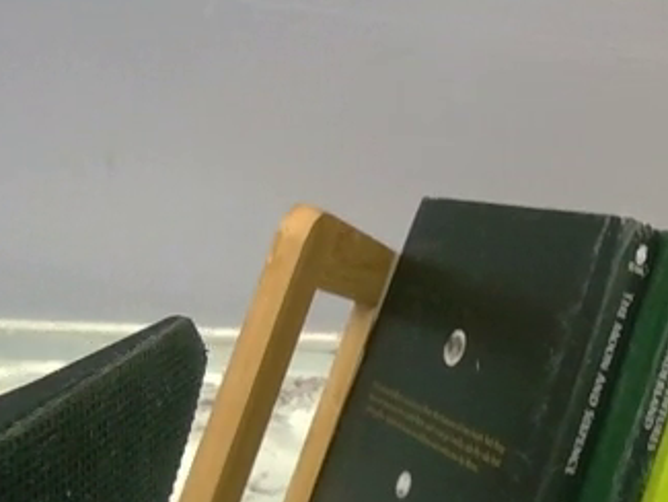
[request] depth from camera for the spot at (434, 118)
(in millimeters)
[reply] 511 mm
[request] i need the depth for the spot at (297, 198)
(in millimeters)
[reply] 554 mm
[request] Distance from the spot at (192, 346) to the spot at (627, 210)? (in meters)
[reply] 0.440 m
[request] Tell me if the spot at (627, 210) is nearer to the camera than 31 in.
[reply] yes
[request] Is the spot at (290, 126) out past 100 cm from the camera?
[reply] no
